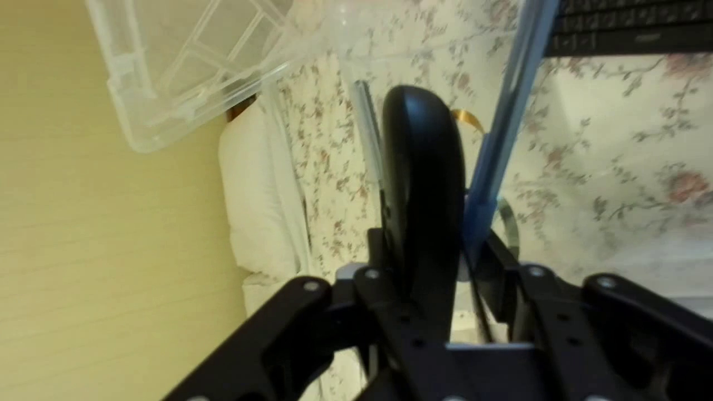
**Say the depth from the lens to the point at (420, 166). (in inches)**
5.2

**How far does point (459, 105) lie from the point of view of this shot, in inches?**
27.0

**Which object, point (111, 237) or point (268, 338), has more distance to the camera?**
point (111, 237)

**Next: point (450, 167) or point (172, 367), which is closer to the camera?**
point (450, 167)

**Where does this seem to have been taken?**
It looks like an indoor room, over a pale floral-patterned covering with a plain yellowish surface beside it.

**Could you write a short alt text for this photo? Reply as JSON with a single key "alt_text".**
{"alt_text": "A black gripper holding a dark rounded object and a blue stick-like item above a floral cloth, with a clear plastic container nearby"}

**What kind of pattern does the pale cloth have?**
Flowers on thin branching stems

